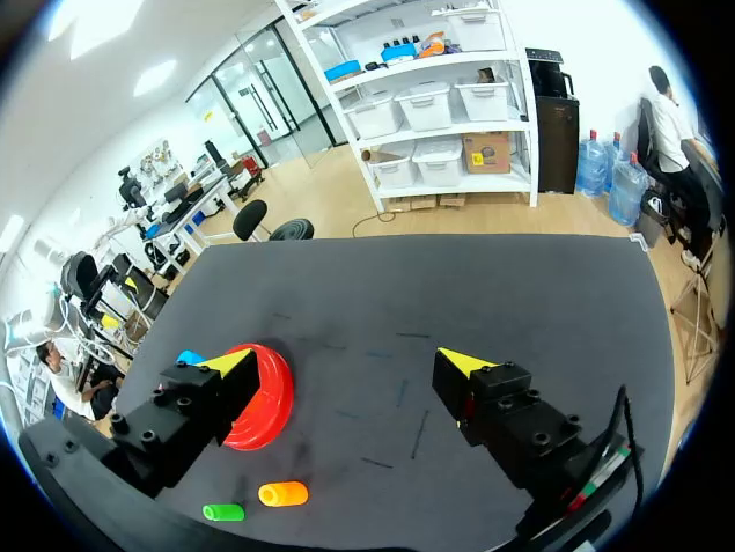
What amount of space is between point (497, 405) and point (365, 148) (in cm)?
161.8

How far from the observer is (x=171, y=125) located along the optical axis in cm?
266.2

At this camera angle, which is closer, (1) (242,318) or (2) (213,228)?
(1) (242,318)

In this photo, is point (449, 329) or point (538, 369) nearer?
point (538, 369)

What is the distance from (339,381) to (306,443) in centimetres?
9.4

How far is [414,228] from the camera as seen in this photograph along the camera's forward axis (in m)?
1.552

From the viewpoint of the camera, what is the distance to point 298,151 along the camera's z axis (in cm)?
353.0

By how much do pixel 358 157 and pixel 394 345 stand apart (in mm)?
1457

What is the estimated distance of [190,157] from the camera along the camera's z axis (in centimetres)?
321.1

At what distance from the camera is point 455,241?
14.47 inches

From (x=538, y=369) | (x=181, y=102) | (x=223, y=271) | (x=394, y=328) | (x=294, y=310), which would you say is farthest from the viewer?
(x=181, y=102)

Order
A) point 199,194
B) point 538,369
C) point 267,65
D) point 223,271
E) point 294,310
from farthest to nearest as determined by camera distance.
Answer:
point 267,65 > point 199,194 > point 223,271 > point 294,310 > point 538,369

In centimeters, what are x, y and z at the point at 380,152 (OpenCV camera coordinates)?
(9.2, -81.2, 146.4)

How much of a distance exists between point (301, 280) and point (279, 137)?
13.413 ft

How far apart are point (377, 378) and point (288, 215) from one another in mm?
2309

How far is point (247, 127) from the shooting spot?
329.5 centimetres

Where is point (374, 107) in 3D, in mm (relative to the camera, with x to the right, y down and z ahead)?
(51, -937, 1127)

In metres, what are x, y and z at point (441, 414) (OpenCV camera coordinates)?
(0.079, 0.146, 0.220)

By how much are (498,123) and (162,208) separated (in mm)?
3414

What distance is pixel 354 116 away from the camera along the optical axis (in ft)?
3.955

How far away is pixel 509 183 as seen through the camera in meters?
1.248

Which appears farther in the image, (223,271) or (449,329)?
(223,271)

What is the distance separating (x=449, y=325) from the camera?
0.285 metres
